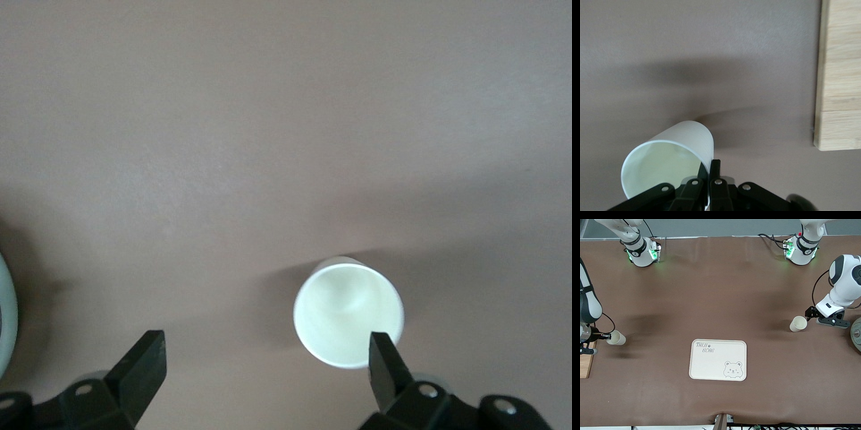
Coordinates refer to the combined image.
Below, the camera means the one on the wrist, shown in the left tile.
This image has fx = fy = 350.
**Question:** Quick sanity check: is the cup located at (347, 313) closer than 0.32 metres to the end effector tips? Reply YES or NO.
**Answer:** YES

